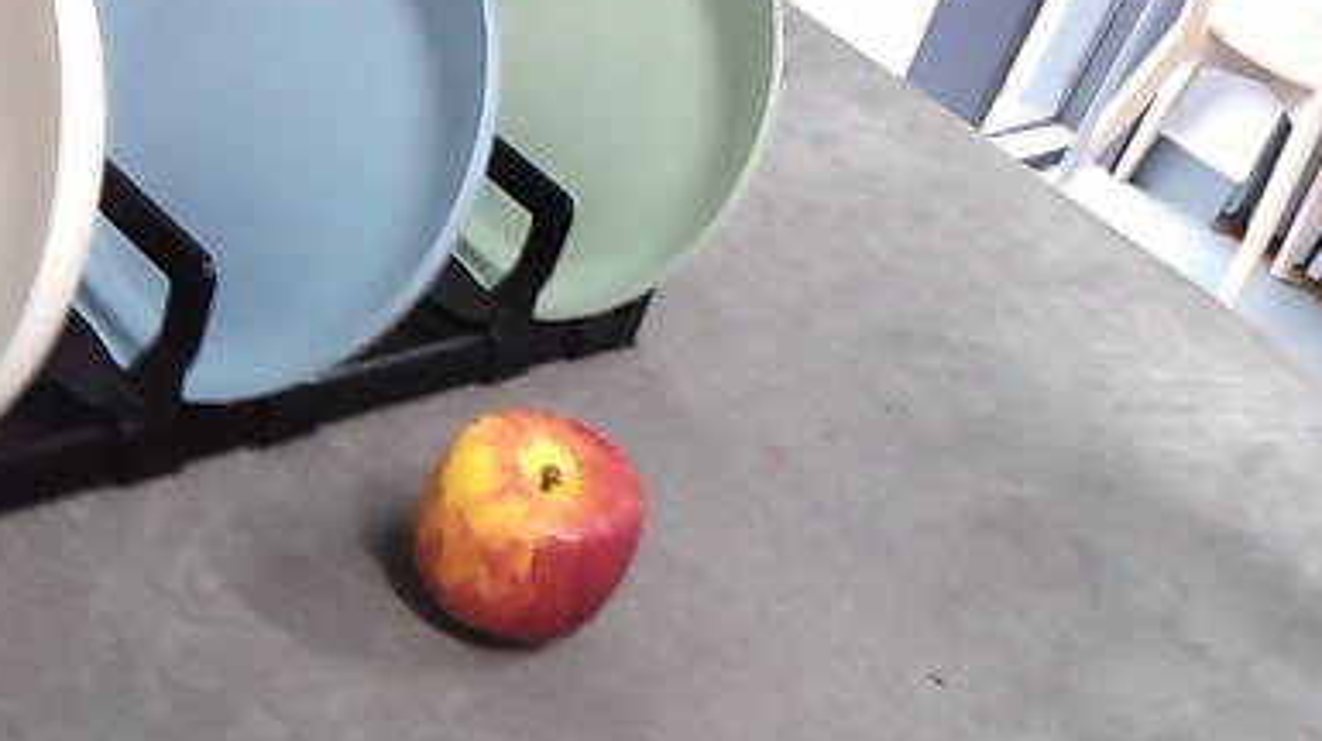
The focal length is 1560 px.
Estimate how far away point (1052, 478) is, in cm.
74.3
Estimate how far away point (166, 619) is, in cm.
47.5
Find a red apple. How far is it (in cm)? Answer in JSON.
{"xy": [530, 530], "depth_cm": 47.9}
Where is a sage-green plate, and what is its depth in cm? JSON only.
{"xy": [630, 53], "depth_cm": 63.8}
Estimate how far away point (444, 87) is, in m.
0.501
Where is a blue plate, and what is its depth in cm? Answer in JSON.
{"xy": [279, 90], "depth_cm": 53.3}
